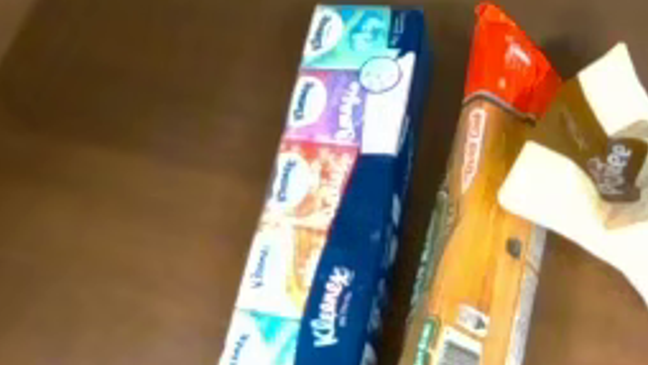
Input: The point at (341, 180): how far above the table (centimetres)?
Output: 5.3 cm.
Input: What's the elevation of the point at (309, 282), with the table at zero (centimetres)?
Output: 5.2 cm.
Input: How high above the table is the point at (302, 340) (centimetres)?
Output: 5.4 cm.
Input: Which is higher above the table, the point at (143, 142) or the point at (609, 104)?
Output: The point at (609, 104).
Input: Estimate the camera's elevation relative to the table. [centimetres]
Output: 47.3 cm.
